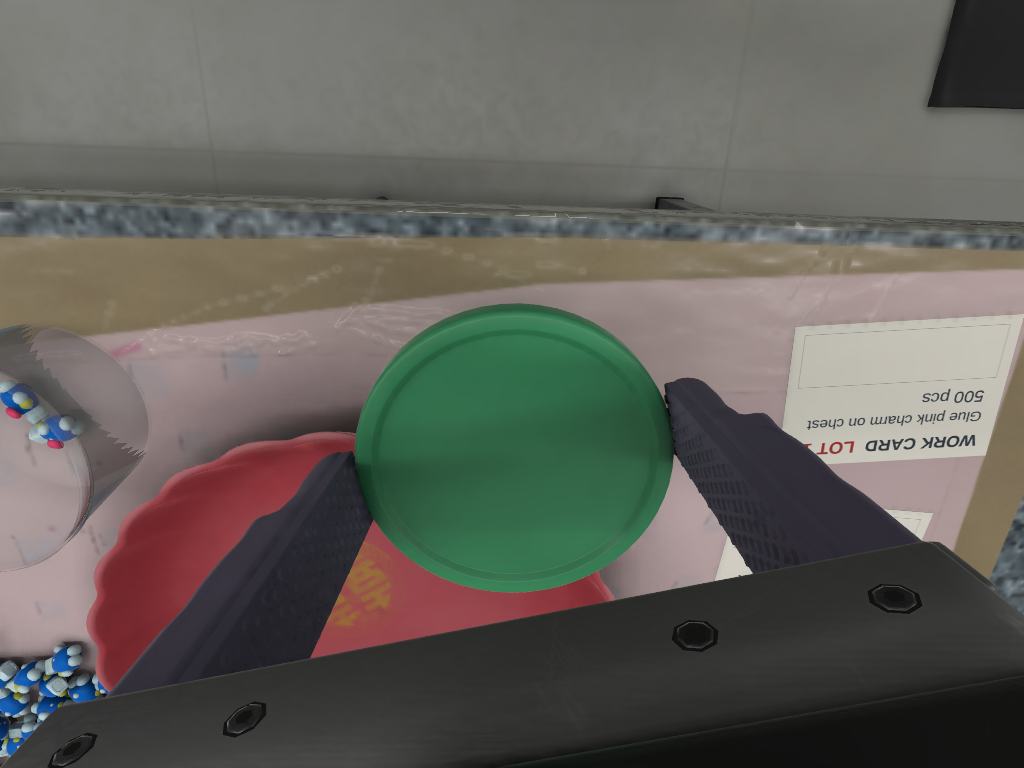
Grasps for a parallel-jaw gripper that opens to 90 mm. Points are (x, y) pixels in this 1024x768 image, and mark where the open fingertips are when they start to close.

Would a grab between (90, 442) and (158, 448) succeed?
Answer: Yes

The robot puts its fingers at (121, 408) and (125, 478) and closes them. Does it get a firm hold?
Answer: No

